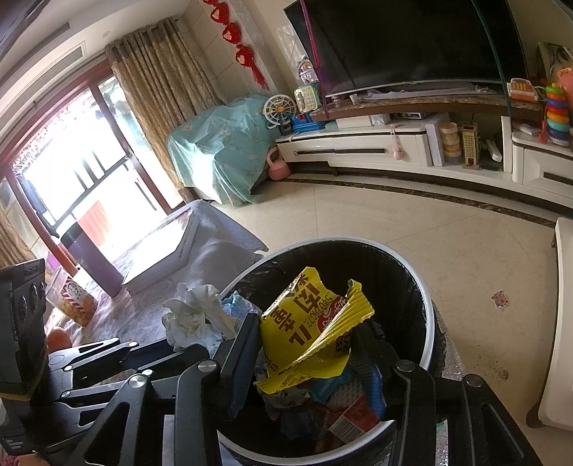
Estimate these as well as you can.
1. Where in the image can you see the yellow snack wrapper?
(x=312, y=333)
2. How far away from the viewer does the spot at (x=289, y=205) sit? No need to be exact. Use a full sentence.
The spot at (x=289, y=205) lies at roughly 147 cm from the camera.
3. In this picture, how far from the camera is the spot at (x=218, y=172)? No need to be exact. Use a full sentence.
The distance between the lens and the spot at (x=218, y=172) is 161 cm.
